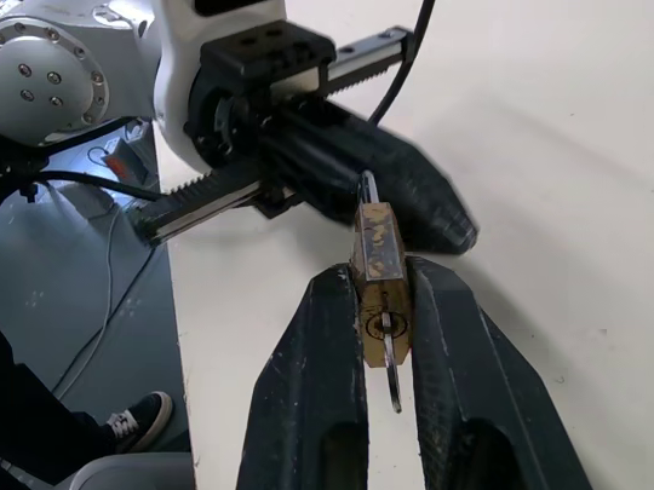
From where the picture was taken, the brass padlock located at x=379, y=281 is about 0.09 m away.
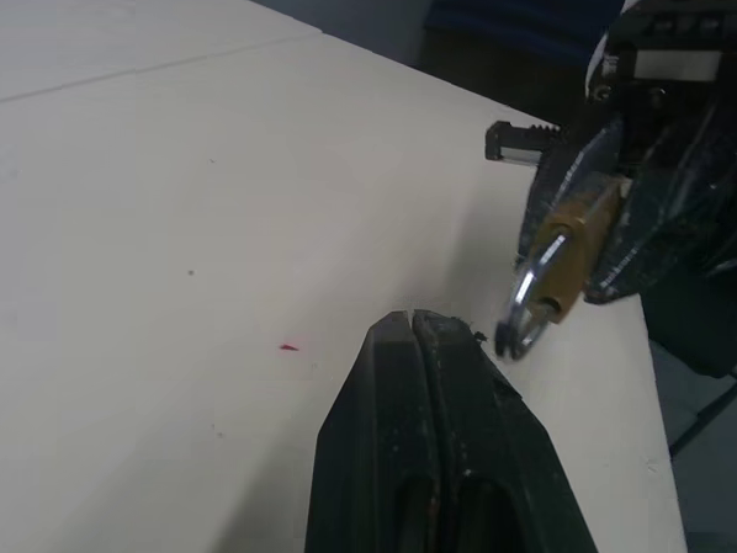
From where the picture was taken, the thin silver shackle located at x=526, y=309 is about 0.10 m away.
